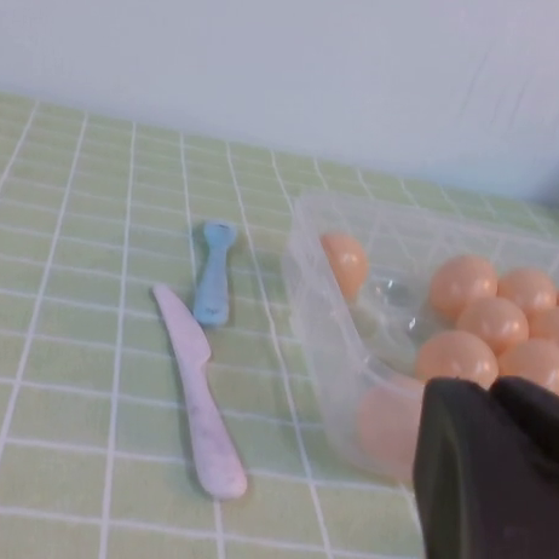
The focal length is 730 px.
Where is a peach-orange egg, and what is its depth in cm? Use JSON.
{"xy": [493, 320], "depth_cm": 46.0}
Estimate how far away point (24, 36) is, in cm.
71.5
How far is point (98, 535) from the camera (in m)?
0.30
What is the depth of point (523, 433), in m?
0.09
